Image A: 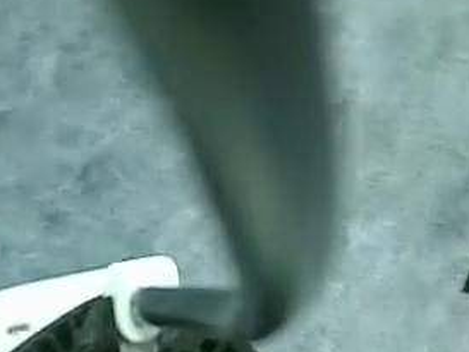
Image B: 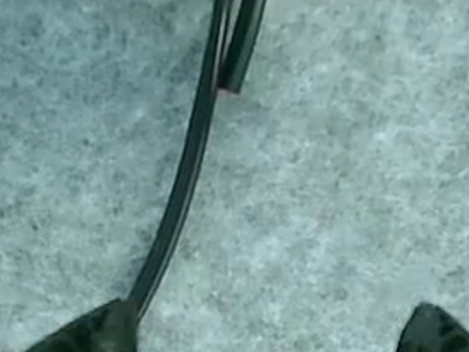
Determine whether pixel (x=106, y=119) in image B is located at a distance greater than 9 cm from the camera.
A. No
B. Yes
B
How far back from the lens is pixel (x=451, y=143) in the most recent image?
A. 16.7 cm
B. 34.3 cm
A
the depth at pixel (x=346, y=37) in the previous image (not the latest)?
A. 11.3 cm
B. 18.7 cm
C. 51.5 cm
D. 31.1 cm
B
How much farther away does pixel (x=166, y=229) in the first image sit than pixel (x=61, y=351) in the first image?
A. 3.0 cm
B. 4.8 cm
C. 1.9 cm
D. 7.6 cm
D
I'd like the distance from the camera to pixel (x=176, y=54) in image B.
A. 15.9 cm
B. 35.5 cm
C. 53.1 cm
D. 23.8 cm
A
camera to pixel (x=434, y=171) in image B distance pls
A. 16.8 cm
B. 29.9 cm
A
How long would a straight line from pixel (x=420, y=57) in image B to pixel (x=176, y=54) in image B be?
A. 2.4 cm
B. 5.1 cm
B
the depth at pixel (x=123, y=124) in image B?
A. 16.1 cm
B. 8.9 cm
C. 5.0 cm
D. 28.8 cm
A
